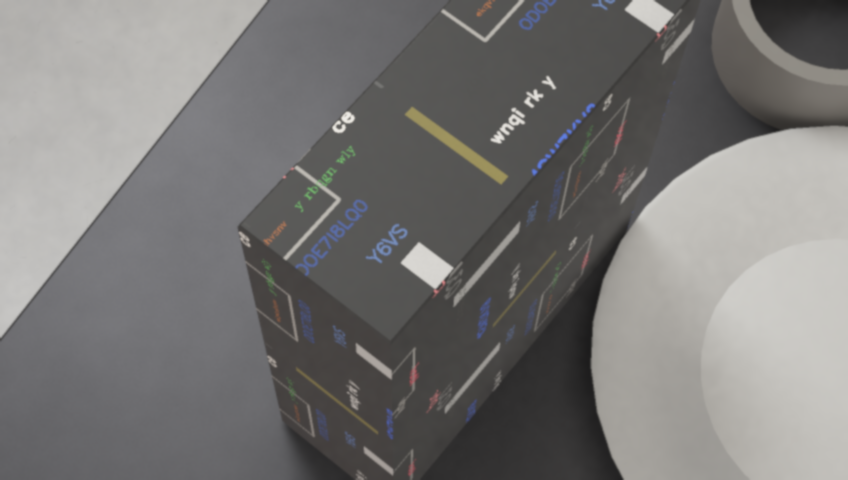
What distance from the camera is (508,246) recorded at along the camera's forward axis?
530 mm

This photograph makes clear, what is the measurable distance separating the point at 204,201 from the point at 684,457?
9.35 inches

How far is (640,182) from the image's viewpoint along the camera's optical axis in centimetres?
66.8

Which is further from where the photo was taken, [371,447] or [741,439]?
[741,439]

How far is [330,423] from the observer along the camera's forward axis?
618 millimetres

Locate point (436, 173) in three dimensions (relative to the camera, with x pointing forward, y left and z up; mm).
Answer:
(501, -4, 21)

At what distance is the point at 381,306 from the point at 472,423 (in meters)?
0.208

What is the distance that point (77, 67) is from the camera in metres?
1.548

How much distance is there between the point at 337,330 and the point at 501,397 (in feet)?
0.628

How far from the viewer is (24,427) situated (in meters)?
0.677

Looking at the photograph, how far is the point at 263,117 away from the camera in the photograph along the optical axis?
0.736 m

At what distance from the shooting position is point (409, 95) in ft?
1.678

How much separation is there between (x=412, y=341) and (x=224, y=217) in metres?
0.236

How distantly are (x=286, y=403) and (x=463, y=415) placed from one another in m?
0.073

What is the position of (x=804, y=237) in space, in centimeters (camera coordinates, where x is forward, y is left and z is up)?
(71.1, -16.8, 0.1)

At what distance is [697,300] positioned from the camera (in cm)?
69.6

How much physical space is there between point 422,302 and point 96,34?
3.759ft

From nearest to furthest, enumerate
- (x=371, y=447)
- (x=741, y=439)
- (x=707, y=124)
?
(x=371, y=447)
(x=741, y=439)
(x=707, y=124)

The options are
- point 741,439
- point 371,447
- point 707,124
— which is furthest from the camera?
point 707,124

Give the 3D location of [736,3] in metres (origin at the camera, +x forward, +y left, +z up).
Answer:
(0.708, -0.137, 0.104)

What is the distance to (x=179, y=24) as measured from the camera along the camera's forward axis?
1.569 meters

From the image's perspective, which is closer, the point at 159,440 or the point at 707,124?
the point at 159,440
